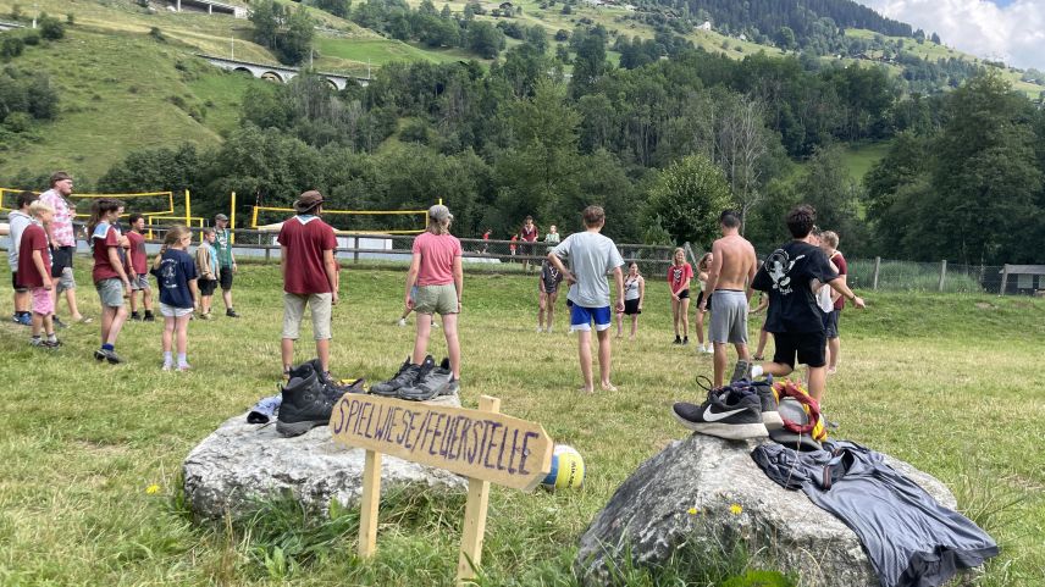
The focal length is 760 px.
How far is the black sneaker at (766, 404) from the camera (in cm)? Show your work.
Opposite edges: (761, 379), (778, 428)
True span across the view ≈ 25.1 cm
Span in pixels = √((778 − 761)² + (428 − 379)²) = 52 px
Depth = focal length × true span ÷ span in pixels = 760 × 25.1 ÷ 52 = 366.8 cm
